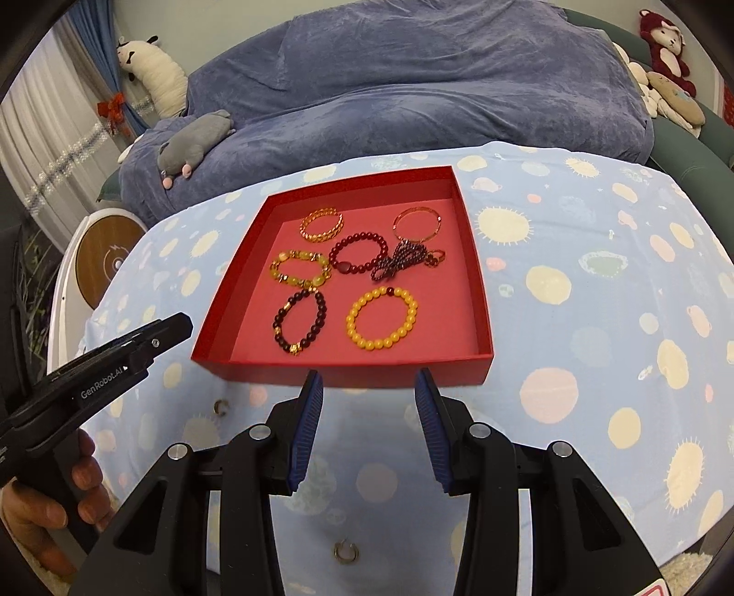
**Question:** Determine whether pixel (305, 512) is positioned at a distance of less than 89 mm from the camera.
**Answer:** no

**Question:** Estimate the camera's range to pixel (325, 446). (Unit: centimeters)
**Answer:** It's 19.7 cm away.

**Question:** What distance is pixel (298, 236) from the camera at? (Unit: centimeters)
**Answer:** 35.2 cm, roughly.

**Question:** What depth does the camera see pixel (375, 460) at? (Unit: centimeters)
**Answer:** Depth: 18.3 cm.

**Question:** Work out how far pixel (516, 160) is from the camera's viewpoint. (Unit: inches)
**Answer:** Looks like 14.0 in.

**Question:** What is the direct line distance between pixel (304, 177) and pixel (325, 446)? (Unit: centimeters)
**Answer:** About 43.3 cm, straight-line.

